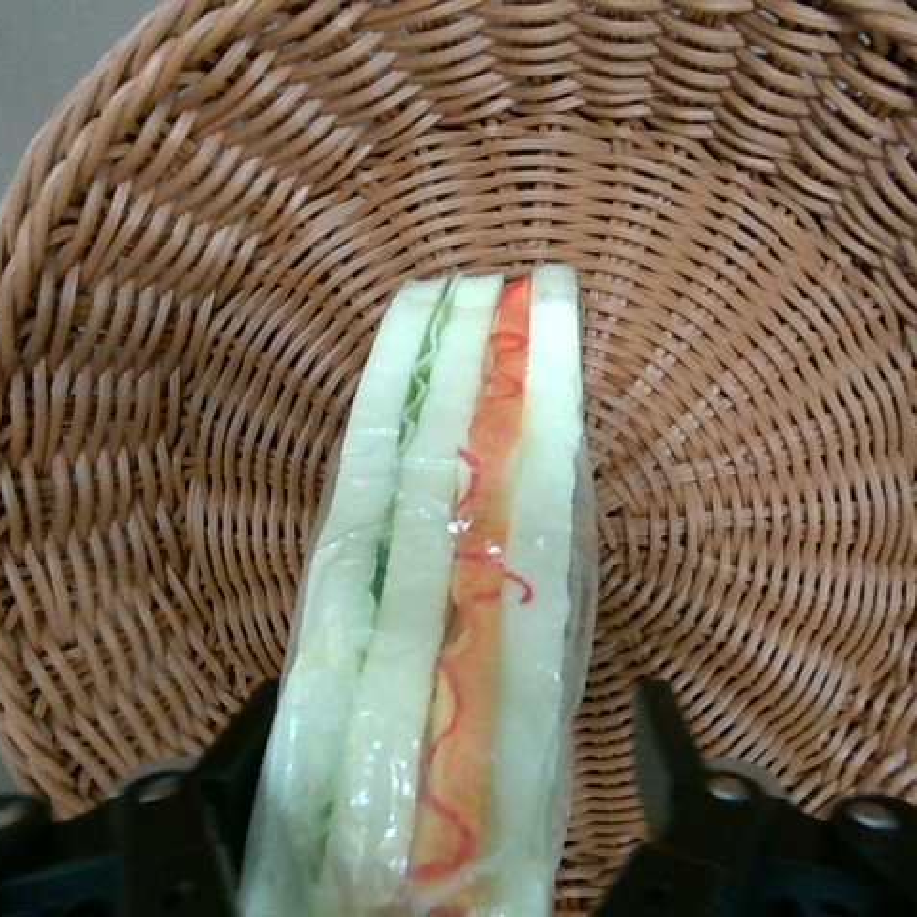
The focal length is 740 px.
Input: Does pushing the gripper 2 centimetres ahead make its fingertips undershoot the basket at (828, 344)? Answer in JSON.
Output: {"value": true}
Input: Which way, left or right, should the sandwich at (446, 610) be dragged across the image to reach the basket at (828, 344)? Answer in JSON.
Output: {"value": "right"}
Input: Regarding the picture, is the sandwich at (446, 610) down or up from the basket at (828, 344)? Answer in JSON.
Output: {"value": "down"}
